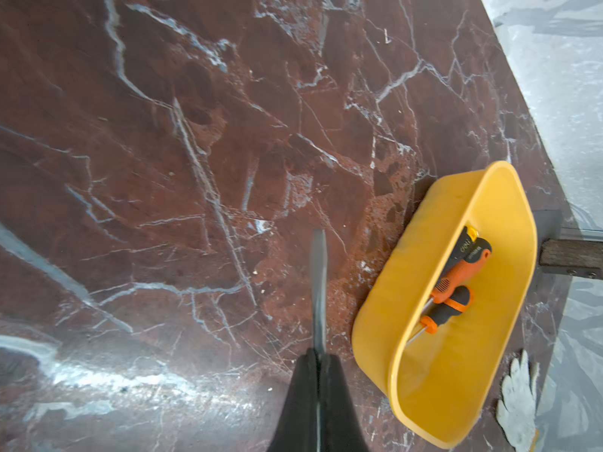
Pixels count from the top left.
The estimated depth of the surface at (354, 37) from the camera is 21.6 centimetres.
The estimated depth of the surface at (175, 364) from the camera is 17.2 centimetres.
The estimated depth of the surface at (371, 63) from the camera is 22.7 centimetres.
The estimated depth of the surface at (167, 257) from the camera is 16.5 centimetres.
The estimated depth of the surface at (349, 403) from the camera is 6.9 centimetres.
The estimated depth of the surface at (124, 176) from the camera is 15.2 centimetres.
